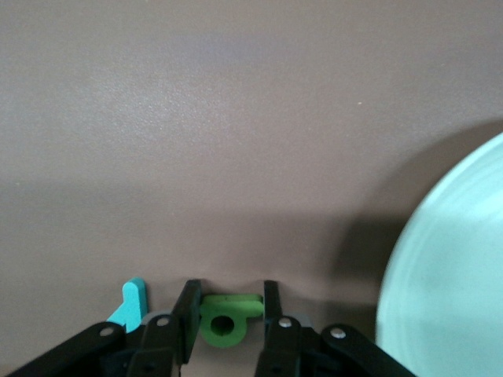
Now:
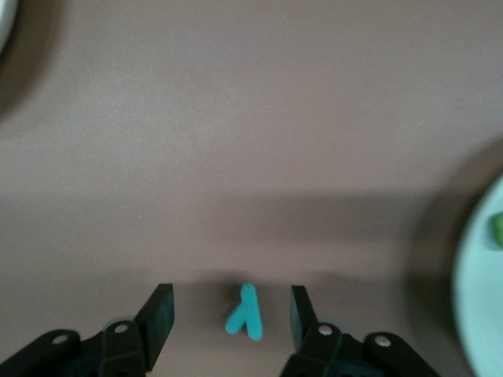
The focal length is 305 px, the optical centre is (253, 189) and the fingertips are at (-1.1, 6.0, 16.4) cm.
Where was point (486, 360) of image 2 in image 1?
out of view
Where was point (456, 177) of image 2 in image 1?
[384, 186]
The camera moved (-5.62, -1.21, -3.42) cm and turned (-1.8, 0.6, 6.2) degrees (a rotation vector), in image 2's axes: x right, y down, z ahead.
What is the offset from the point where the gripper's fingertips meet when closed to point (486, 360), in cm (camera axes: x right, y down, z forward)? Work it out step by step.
In image 1: out of view, so can't triangulate
Estimated depth ≈ 17.9 cm
Right of the camera = (x - centre x) * depth / focal length = (486 - 253) * 17.9 / 305 = 13.7 cm
Down from the camera = (y - centre y) * depth / focal length = (360 - 189) * 17.9 / 305 = 10.0 cm
From the fingertips = (right, down, depth) - fingertips = (13.7, 10.0, 17.9) - (-1.1, 6.0, 16.4) = (14.8, 4.0, 1.5) cm
Would the fingertips close on that exact spot? no
